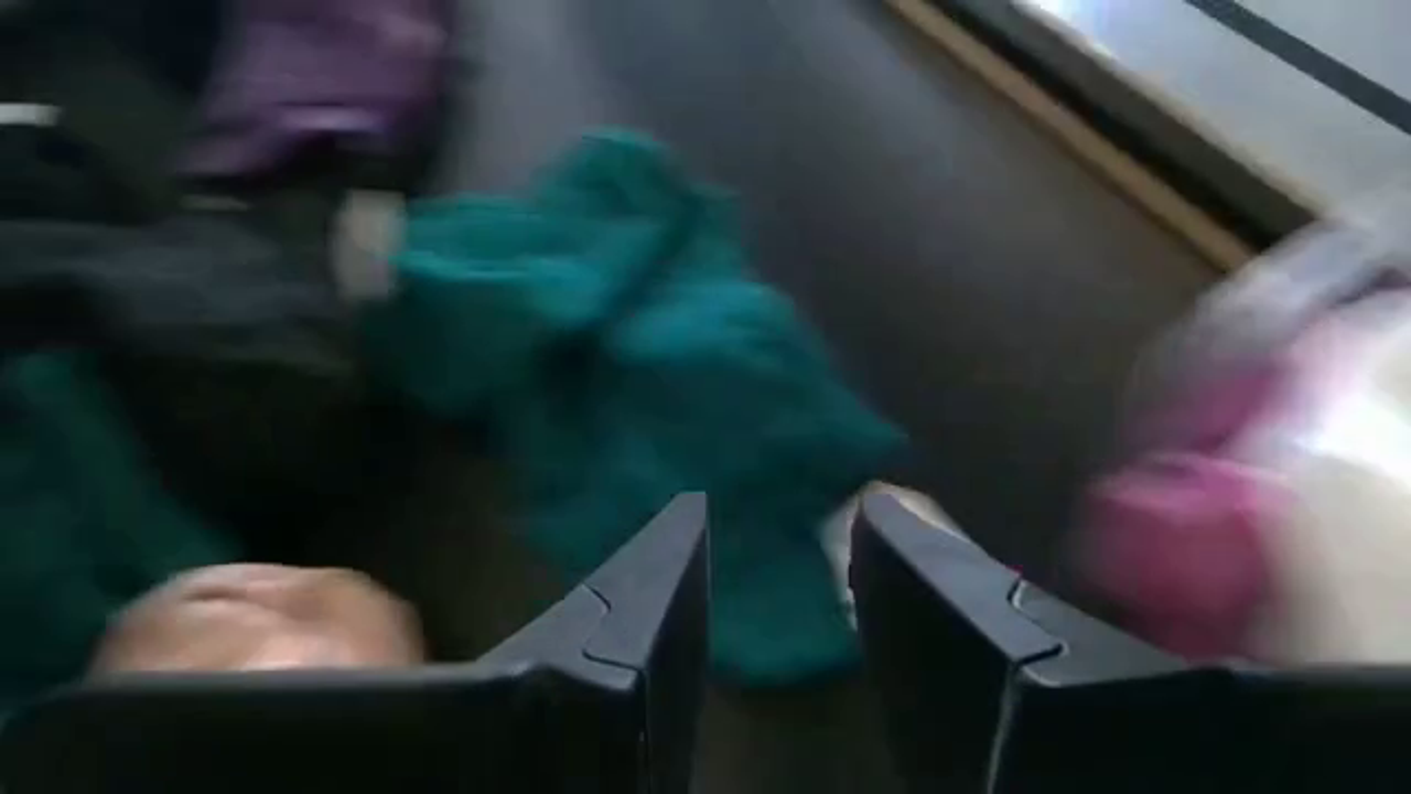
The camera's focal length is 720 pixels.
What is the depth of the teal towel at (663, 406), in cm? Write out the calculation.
Actual span ≈ 12.9 cm
Edge pixels: (526, 533), (781, 299)
Span in the image = √((781 - 526)² + (533 - 299)²) = 346 px
Depth = focal length × actual span / span in the image = 720 × 12.9 / 346 = 26.8 cm
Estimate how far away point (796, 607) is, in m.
0.234
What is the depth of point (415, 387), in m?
0.284
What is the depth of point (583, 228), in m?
0.303
